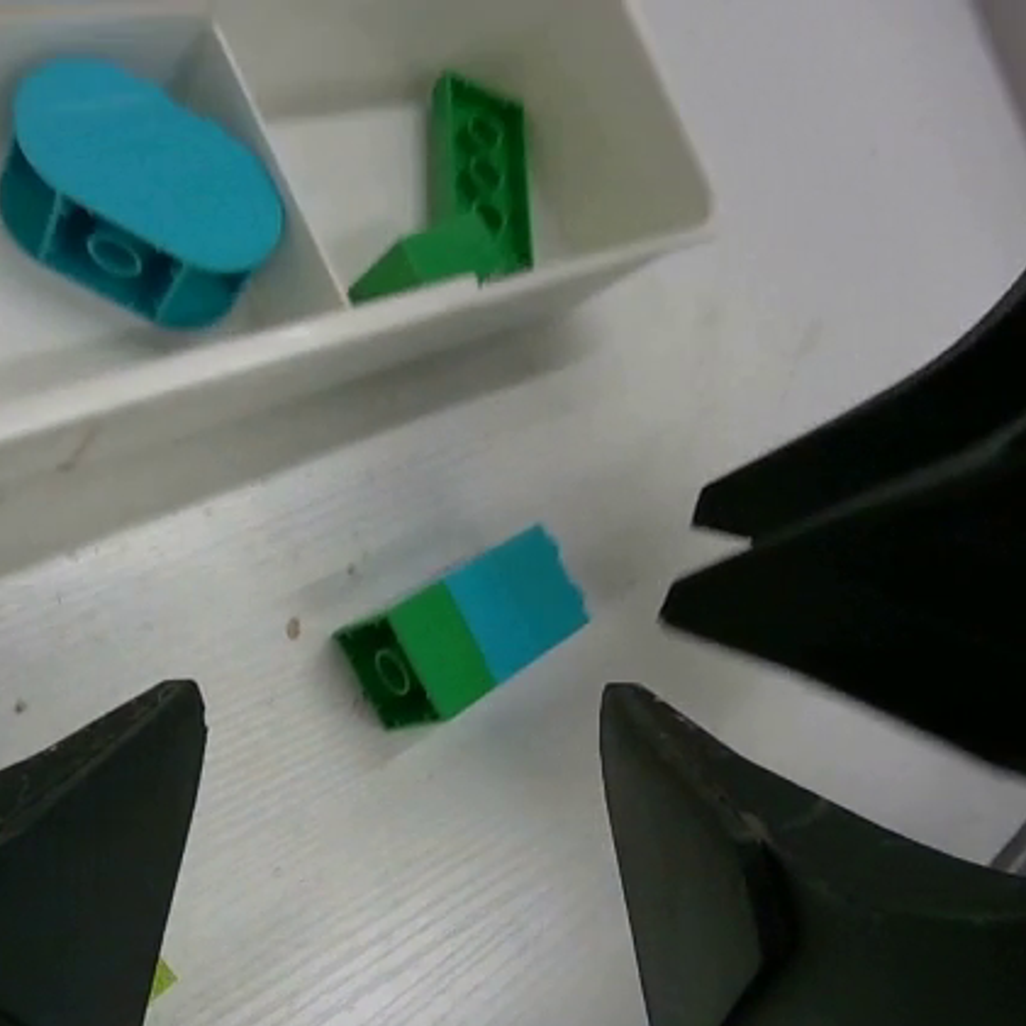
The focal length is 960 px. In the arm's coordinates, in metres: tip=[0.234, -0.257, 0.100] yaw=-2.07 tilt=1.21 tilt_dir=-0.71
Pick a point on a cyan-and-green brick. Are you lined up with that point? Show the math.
Cyan-and-green brick: pixel (427, 656)
Where the gripper would land if lowered vertically: (224, 760)
Gap right in the image ≈ 0.041 m
Gap up in the image ≈ 0.025 m
Image right, in the arm's axes = (cos(yaw), sin(yaw)) = (cos(-2.07), sin(-2.07)) = (-0.479, -0.878)
Image up, in the arm's axes = (-sin(yaw), cos(yaw)) = (0.878, -0.479)
Move = gap right · image right + gap up · image up = 0.041 · (-0.479, -0.878) + 0.025 · (0.878, -0.479) = (0.002, -0.048) m
Target = tip + move = (0.234, -0.257) + (0.002, -0.048) = (0.236, -0.305) m
Length of the move = √(0.002² + (-0.048)²) = 0.048 m
Lined up (within 0.02 m)? 0.048 ≥ 0.02, so no
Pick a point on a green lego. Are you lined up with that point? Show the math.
Green lego: pixel (476, 123)
Where the gripper would land if lowered vertically: (224, 760)
Gap right in the image ≈ 0.068 m
Gap up in the image ≈ 0.210 m
Image right, in the arm's axes = (cos(yaw), sin(yaw)) = (cos(-2.07), sin(-2.07)) = (-0.479, -0.878)
Image up, in the arm's axes = (-sin(yaw), cos(yaw)) = (0.878, -0.479)
Move = gap right · image right + gap up · image up = 0.068 · (-0.479, -0.878) + 0.210 · (0.878, -0.479) = (0.152, -0.160) m
Target = tip + move = (0.234, -0.257) + (0.152, -0.160) = (0.386, -0.417) m
Length of the move = √(0.152² + (-0.160)²) = 0.221 m
Lined up (within 0.02 m)? 0.221 ≥ 0.02, so no
